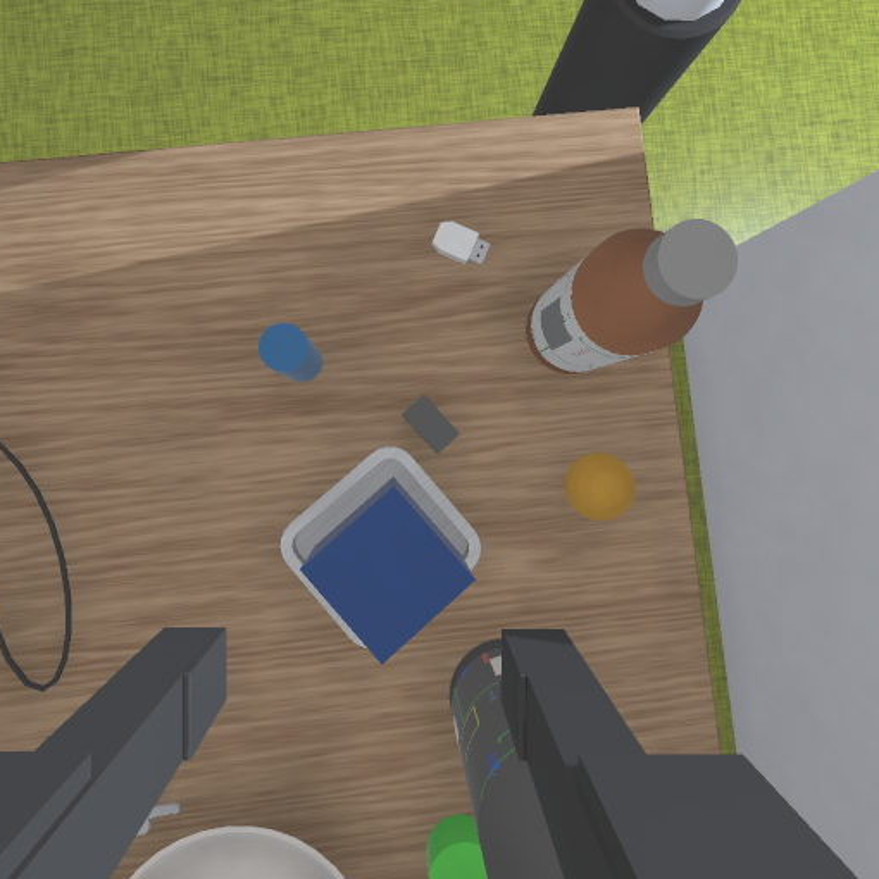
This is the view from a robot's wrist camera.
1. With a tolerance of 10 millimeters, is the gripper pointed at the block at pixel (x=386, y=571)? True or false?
False.
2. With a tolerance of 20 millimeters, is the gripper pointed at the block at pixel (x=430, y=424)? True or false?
False.
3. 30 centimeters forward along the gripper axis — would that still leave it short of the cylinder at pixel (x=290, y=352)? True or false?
False.
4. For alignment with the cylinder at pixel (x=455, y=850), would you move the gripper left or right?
right
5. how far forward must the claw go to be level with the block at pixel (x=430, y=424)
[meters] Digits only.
0.229
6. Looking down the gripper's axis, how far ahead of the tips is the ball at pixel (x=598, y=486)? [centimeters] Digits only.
20.1
